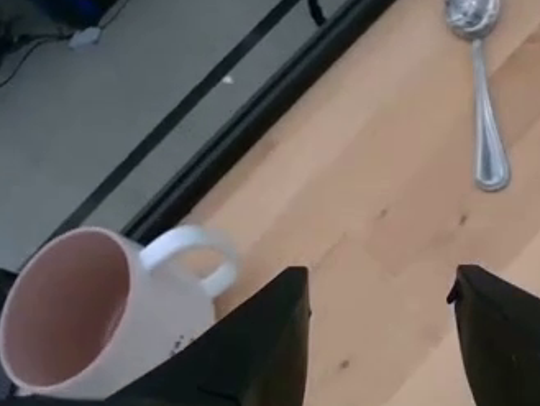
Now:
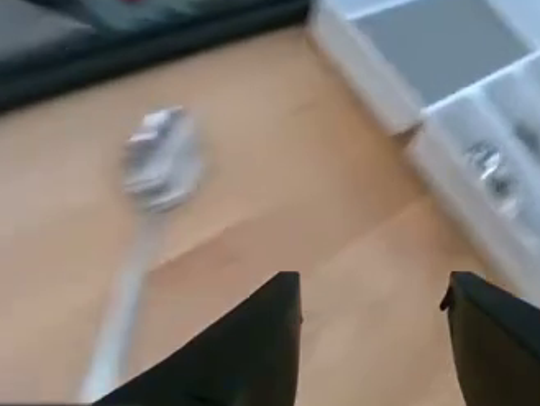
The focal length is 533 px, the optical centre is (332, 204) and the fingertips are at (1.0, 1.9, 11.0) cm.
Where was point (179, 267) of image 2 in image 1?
[512, 64]
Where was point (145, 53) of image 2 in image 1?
out of view
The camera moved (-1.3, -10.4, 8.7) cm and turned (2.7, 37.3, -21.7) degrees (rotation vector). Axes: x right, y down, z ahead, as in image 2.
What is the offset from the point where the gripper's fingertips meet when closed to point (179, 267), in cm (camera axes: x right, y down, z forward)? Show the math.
Same point in image 1: (512, 64)
Lens distortion: small
Without the rotation = (512, 64) rotated by (-2.7, -37.3, 21.7) degrees = (195, 102)
Disparity in y = 102 - 267 = -165 px
Pixels from centre = 102 - 204 = -102 px
Depth = (focal length × move down - pixels from centre × move ahead) / disparity = (533 × (-10.4) - (-102) × 8.7) / (-165) = (-5543.2 - (-887.4)) / (-165) = -4655.8 / (-165) = 28.2 cm
Right of the camera = (x - centre x) × depth / focal length = (179 - 332) × 28.2 / 533 = -8.1 cm
Down from the camera = (y - centre y) × depth / focal length = (267 - 204) × 28.2 / 533 = 3.3 cm
From the fingertips = (right, down, depth) - fingertips = (-8.1, 3.3, 28.2) - (1.0, 1.9, 11.0) = (-9.1, 1.4, 17.2) cm
Between the fingers? no
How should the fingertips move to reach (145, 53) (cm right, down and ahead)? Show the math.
Same point in image 1: out of view, so can't triangulate
Estimated depth ≈ 31.8 cm
Right of the camera = (x - centre x) × depth / focal length = (145 - 332) × 31.8 / 533 = -11.2 cm
Down from the camera = (y - centre y) × depth / focal length = (53 - 204) × 31.8 / 533 = -9.0 cm
From the fingertips = (right, down, depth) - fingertips = (-11.2, -9.0, 31.8) - (1.0, 1.9, 11.0) = (-12.2, -10.9, 20.8) cm
Between the fingers? no
